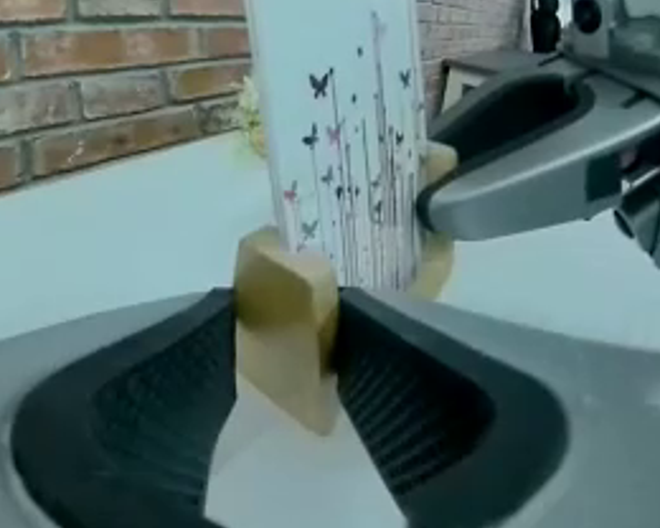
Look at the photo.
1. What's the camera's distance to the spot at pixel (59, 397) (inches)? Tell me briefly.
The camera is separated from the spot at pixel (59, 397) by 2.5in.
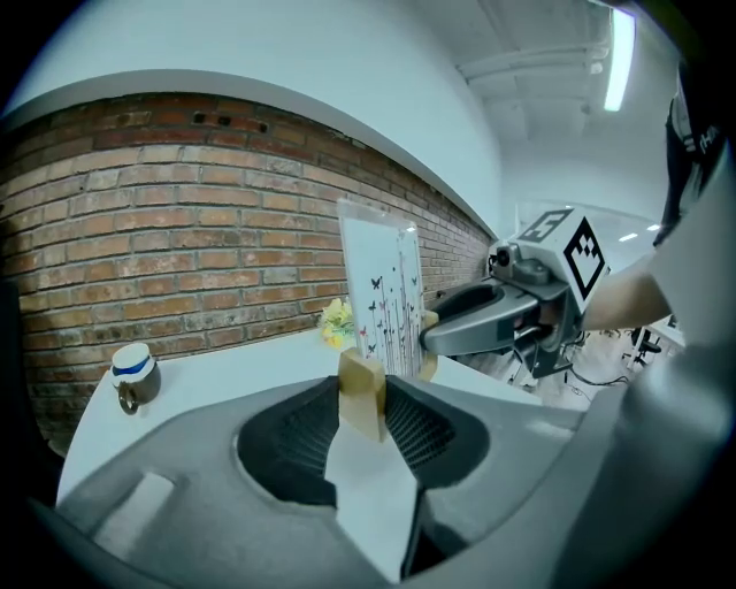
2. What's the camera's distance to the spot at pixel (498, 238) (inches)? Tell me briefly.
The camera is separated from the spot at pixel (498, 238) by 85.1in.
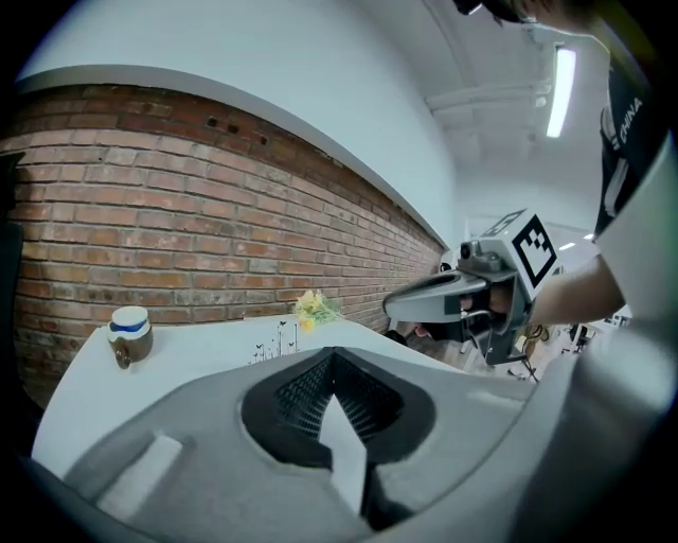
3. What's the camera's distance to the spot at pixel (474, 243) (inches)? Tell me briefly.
The camera is separated from the spot at pixel (474, 243) by 6.0in.
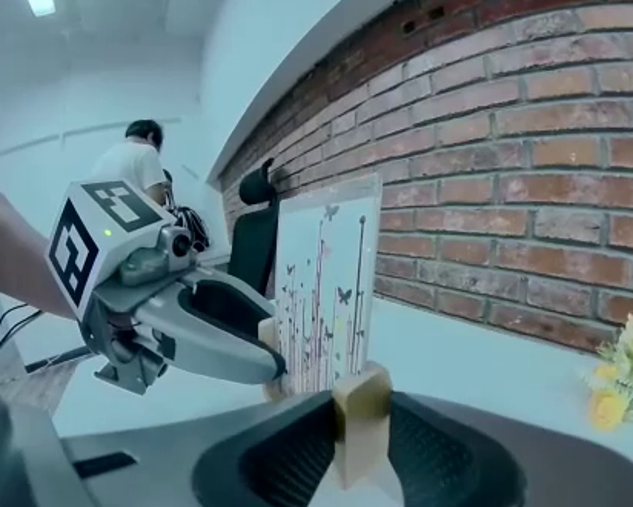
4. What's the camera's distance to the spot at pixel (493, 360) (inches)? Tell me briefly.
The camera is separated from the spot at pixel (493, 360) by 8.4in.
